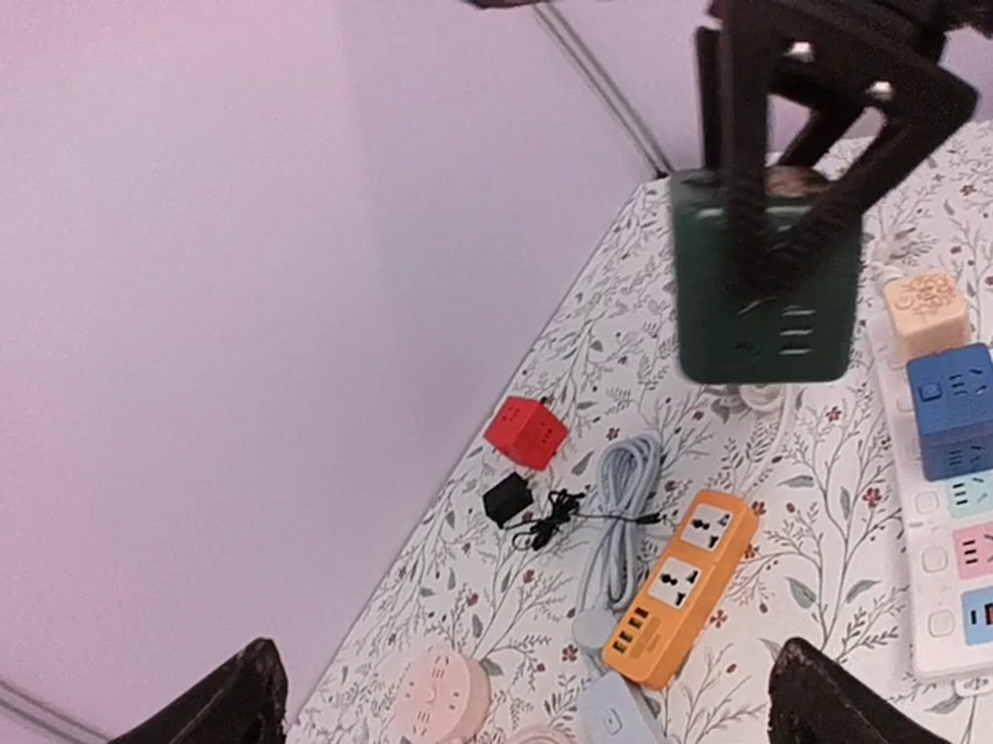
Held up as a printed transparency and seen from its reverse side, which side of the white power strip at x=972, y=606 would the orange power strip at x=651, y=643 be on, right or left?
Right

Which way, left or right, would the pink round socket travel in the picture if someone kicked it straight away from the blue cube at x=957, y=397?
Left

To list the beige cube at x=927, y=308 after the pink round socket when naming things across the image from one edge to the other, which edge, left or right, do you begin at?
Left

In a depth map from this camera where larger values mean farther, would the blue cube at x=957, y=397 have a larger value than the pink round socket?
No

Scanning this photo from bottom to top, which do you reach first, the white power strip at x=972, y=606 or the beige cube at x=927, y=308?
The white power strip

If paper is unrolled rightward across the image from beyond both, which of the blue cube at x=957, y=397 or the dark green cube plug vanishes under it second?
The blue cube

